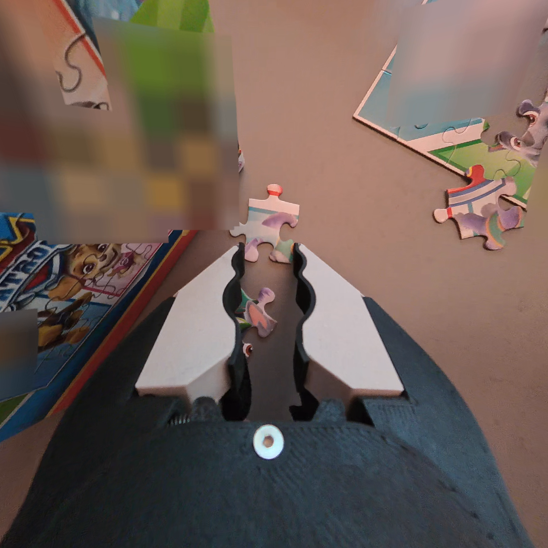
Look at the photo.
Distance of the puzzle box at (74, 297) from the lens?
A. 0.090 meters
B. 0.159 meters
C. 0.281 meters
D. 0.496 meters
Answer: A. 0.090 meters
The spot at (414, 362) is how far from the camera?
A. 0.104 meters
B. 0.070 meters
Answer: B. 0.070 meters
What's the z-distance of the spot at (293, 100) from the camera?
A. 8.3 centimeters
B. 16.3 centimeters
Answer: B. 16.3 centimeters
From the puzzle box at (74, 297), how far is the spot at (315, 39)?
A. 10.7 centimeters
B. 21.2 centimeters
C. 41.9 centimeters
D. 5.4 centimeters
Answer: B. 21.2 centimeters
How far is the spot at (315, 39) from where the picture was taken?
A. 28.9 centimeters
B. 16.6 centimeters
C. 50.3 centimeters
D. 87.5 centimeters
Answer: B. 16.6 centimeters
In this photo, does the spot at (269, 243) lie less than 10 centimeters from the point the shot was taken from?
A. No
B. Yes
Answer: A. No
